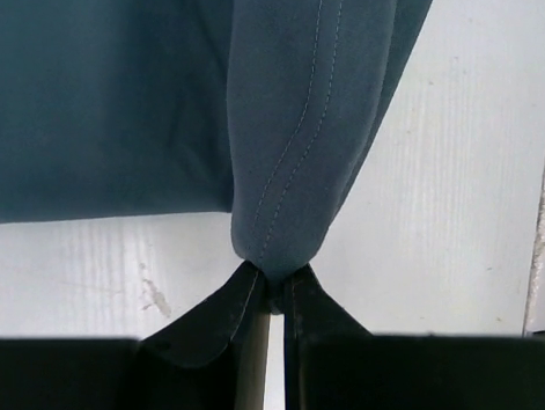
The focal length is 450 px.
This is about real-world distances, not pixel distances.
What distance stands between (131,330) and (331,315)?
22.0 cm

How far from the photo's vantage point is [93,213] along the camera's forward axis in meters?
0.255

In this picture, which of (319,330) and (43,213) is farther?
(43,213)

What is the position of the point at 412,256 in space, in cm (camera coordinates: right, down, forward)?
(10.1, 3.7, 32.1)

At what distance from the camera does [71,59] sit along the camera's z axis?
23.4 centimetres

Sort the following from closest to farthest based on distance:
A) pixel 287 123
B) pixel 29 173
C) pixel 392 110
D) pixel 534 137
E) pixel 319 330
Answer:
1. pixel 319 330
2. pixel 287 123
3. pixel 29 173
4. pixel 392 110
5. pixel 534 137

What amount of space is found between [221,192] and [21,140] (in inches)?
4.20

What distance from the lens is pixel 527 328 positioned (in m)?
0.365

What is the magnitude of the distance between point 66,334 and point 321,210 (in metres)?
0.210

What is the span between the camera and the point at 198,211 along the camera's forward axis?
0.893 feet

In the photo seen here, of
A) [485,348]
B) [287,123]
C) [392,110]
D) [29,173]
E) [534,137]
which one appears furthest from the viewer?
[534,137]

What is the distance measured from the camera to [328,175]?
0.419 feet

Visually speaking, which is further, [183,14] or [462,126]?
[462,126]

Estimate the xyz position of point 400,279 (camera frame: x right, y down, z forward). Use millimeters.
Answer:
(93, 54, 322)

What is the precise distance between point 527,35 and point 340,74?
0.256 metres

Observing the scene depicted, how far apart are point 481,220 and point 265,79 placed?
262mm

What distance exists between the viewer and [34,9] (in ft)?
0.741

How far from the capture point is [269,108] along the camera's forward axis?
127 millimetres

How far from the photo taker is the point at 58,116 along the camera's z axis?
0.238m

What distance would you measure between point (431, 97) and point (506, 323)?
0.652 ft

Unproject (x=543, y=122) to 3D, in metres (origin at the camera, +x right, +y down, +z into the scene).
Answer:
(0.202, -0.062, 0.326)

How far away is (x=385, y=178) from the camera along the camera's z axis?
30.2 cm

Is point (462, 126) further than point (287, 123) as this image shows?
Yes
